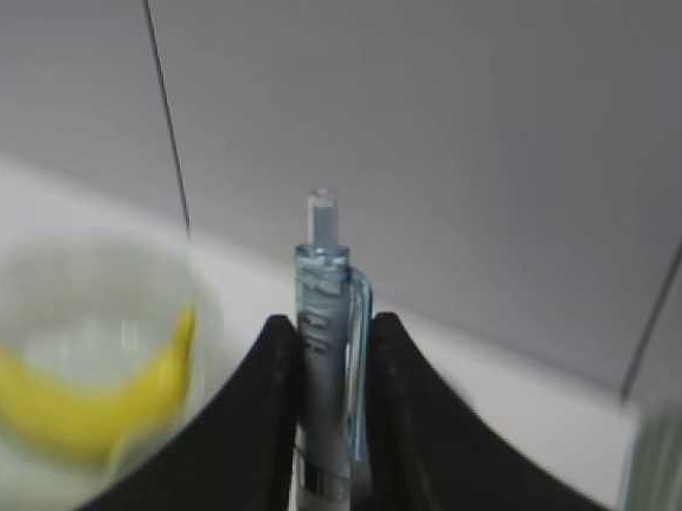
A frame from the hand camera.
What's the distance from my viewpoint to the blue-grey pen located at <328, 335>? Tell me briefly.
Maybe 107 mm.
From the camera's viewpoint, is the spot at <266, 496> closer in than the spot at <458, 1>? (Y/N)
Y
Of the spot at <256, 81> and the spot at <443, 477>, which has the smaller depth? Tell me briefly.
Should be the spot at <443, 477>.
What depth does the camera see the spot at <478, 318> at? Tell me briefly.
Looks like 446 mm.
